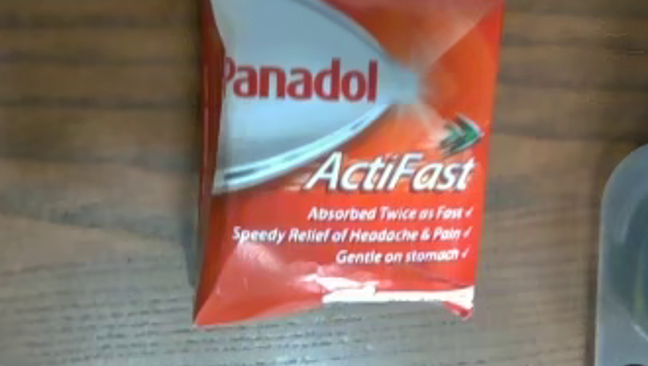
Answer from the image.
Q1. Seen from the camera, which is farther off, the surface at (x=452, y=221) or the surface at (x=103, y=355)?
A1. surface at (x=103, y=355)

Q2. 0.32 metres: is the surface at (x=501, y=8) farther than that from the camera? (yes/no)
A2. no

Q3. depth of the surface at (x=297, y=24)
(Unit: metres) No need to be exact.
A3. 0.14

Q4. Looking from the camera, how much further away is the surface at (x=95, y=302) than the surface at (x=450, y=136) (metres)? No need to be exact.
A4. 0.03

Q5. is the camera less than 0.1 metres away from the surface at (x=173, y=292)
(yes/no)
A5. no

